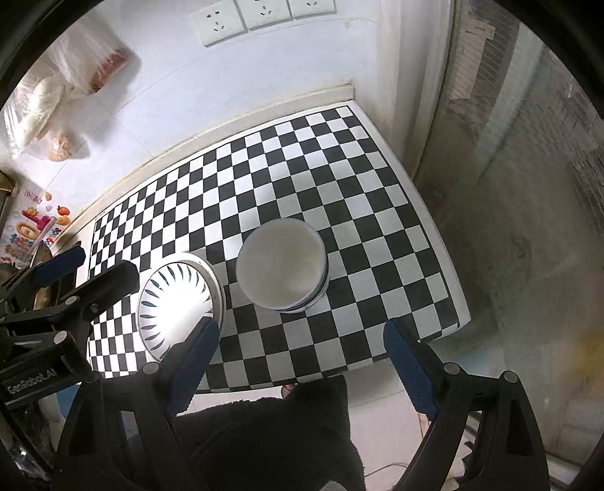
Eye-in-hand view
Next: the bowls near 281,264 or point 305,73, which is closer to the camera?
bowls near 281,264
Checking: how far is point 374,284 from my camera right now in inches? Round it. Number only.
13
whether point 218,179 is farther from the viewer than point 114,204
No.
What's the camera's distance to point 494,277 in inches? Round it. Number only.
15
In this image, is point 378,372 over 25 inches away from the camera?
Yes.
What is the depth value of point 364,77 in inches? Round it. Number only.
17
